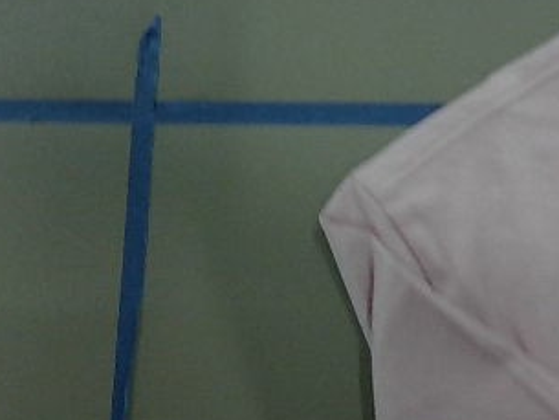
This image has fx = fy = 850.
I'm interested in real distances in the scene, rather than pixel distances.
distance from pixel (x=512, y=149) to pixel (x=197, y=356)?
Roughly 15.5 cm
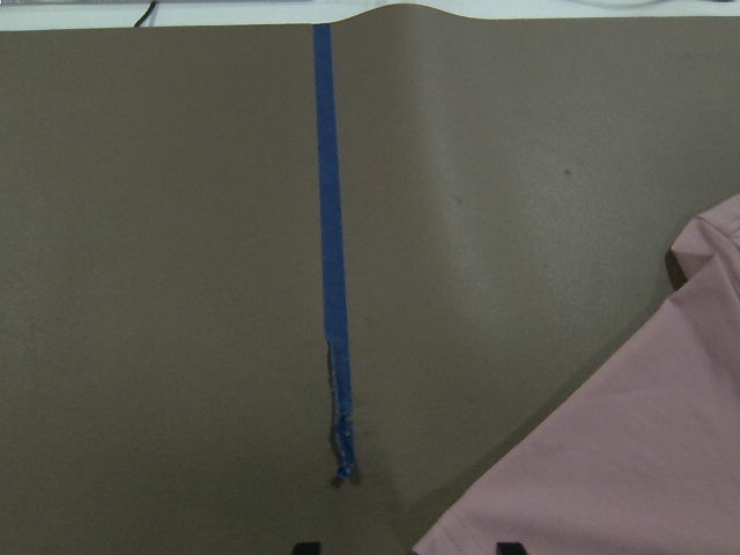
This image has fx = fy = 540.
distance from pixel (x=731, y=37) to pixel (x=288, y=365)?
Roughly 32.9 cm
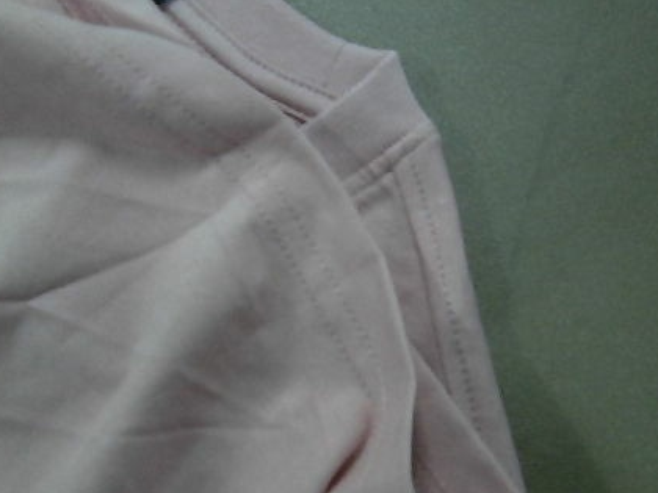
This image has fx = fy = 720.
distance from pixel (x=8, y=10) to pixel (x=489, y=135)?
Roughly 11.7 cm
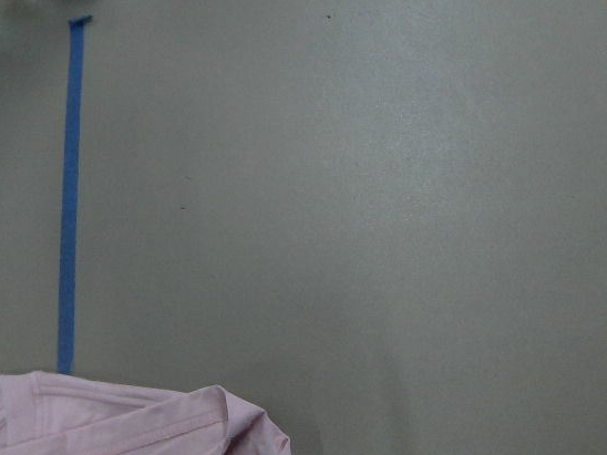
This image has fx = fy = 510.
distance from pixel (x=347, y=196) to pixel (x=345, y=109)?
Roughly 6.5 cm
